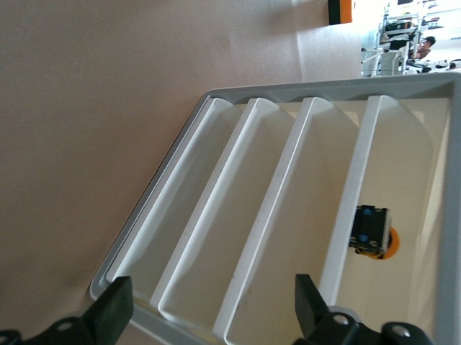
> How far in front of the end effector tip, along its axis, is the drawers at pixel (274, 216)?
~8.5 centimetres.
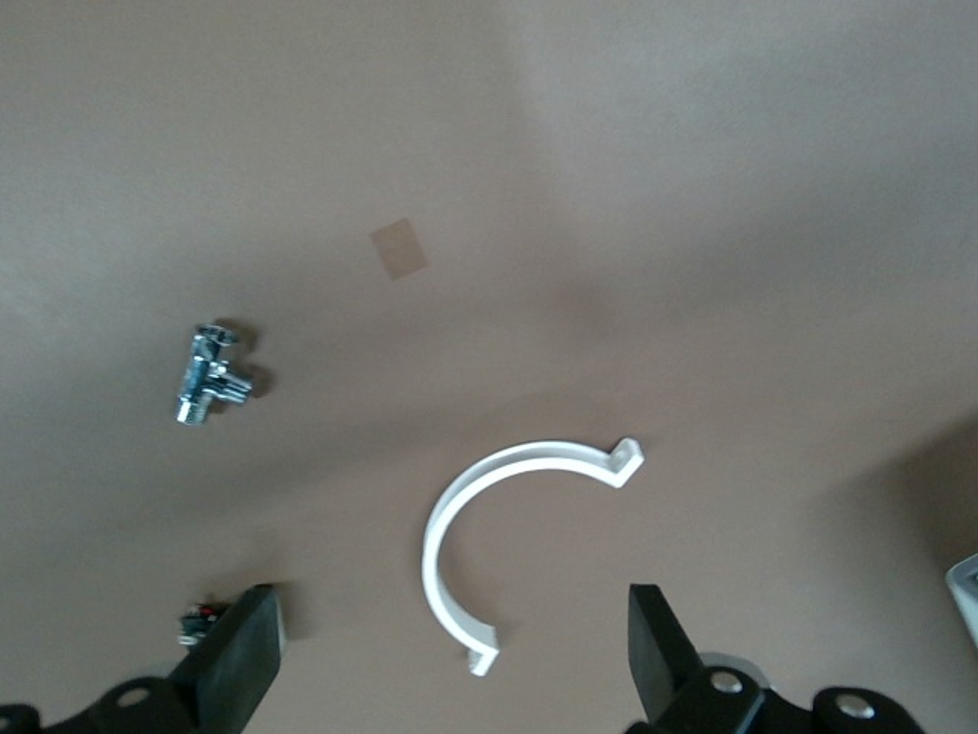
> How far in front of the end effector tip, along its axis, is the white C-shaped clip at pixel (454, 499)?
~21.1 centimetres.
